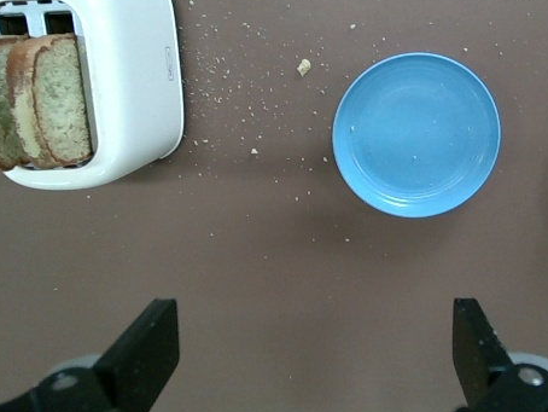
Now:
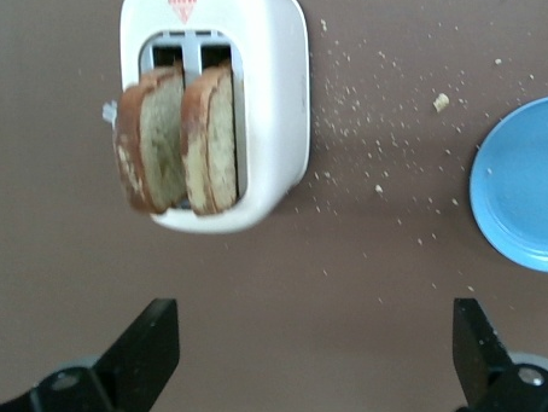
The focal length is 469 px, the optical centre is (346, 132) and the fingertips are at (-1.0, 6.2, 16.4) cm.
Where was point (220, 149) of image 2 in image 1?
[62, 107]
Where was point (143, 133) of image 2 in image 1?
out of view
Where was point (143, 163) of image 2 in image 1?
out of view
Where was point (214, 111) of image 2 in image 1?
[46, 69]
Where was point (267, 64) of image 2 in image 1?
[108, 29]
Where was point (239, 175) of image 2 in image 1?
[91, 134]
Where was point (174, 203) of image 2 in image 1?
[24, 161]
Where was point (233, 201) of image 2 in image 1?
[84, 157]
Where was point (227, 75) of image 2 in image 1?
[68, 39]
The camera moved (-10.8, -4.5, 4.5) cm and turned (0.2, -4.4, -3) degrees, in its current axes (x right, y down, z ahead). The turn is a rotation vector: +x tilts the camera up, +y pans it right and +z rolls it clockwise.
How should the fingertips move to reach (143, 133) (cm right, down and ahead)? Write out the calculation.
Match in image 1: out of view, so can't triangulate
Depth by eye ~ 32.7 cm
Right of the camera = (x - centre x) * depth / focal length = (143 - 346) * 32.7 / 469 = -14.2 cm
Down from the camera = (y - centre y) * depth / focal length = (133 - 132) * 32.7 / 469 = 0.1 cm
From the fingertips = (right, down, depth) - fingertips = (-14.2, 0.1, 32.7) - (-1.0, 6.2, 16.4) = (-13.2, -6.1, 16.3) cm
If I closed now, would that point be between the fingertips? no
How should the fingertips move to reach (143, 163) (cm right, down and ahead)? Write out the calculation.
Match in image 1: out of view, so can't triangulate
Depth by eye ~ 32.7 cm
Right of the camera ~ -14.3 cm
Down from the camera ~ 2.2 cm
From the fingertips = (right, down, depth) - fingertips = (-14.3, 2.2, 32.7) - (-1.0, 6.2, 16.4) = (-13.3, -4.0, 16.3) cm
If I closed now, would that point be between the fingertips? no
